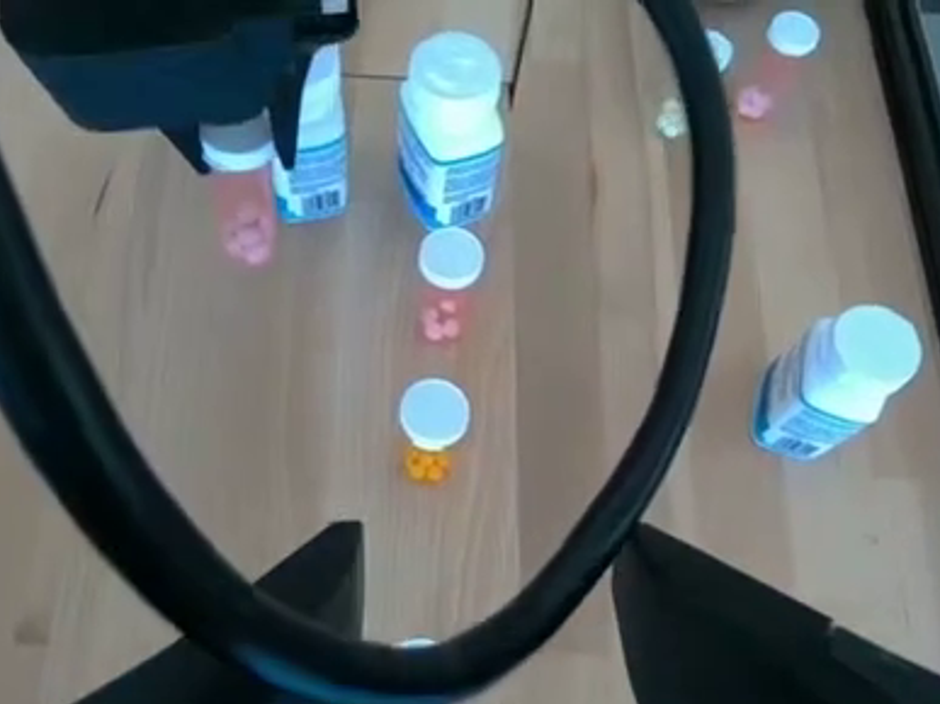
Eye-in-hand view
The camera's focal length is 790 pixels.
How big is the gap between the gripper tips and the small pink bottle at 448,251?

239 millimetres

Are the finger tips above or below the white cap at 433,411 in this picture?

Below

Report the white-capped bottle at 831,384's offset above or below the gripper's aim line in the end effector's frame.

Down: 48 millimetres

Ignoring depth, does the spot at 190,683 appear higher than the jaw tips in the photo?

No

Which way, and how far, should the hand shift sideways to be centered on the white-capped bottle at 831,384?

Right: 182 millimetres

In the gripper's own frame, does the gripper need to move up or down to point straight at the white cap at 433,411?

Down

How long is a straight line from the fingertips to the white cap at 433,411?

195 millimetres

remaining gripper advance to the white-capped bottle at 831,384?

241 millimetres

